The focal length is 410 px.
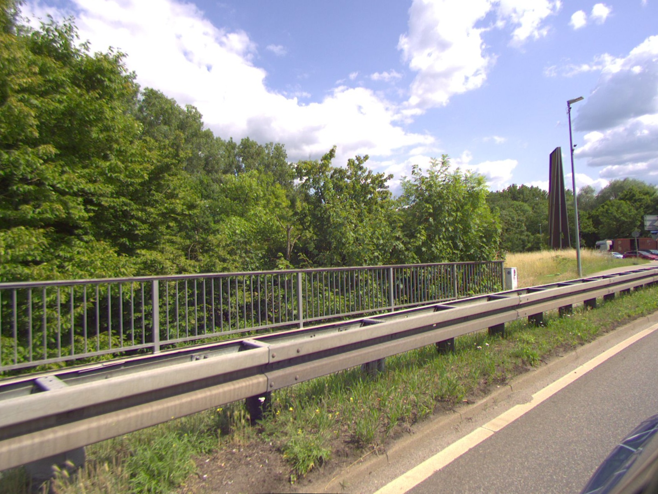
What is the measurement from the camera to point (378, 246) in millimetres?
10706

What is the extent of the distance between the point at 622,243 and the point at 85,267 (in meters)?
88.8

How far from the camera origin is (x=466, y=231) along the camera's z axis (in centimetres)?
1163

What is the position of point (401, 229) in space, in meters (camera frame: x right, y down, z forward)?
(1.95, -0.47, 11.10)

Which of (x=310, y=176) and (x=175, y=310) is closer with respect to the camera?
(x=175, y=310)

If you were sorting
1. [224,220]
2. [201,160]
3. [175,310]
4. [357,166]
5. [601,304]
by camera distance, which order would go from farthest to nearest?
[201,160] > [357,166] > [224,220] > [175,310] > [601,304]

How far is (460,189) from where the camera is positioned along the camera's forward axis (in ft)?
36.4

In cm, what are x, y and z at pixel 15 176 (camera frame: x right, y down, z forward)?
(-550, -119, 683)

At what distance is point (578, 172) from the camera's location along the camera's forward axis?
67.1 feet

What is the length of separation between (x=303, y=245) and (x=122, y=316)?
7856 mm

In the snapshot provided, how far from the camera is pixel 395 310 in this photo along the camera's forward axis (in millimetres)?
10404

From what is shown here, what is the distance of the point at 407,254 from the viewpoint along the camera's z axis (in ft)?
33.0

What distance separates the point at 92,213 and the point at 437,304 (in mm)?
8697

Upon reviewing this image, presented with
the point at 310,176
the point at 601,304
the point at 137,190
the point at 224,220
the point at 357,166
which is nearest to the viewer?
the point at 601,304

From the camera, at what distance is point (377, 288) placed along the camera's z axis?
962 centimetres

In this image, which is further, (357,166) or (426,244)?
(357,166)

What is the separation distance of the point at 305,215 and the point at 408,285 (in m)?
5.47

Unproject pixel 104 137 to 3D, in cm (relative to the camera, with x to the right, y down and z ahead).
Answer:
(-498, -234, 874)

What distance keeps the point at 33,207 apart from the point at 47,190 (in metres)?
0.57

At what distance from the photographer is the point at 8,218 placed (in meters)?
6.44

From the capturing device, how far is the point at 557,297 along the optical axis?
6474 millimetres

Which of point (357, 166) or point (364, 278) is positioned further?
point (357, 166)

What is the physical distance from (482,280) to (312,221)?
608cm
